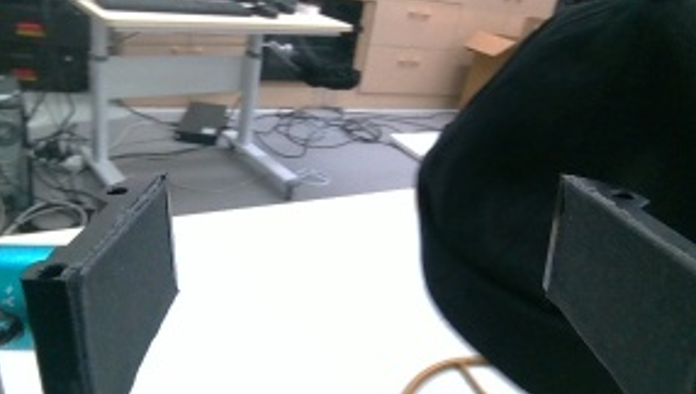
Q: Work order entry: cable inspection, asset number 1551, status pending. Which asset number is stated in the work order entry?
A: Asset number 1551
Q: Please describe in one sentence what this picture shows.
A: The dark jaws of a gripper are open above a white surface, with a large black fabric item on the right and a desk, wooden drawers and tangled cables in the background.
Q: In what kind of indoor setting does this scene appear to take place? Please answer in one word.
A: Office
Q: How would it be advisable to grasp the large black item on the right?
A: Pinch a fold of its fabric.
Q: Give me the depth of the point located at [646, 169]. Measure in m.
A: The camera is 0.19 metres from the point located at [646, 169].
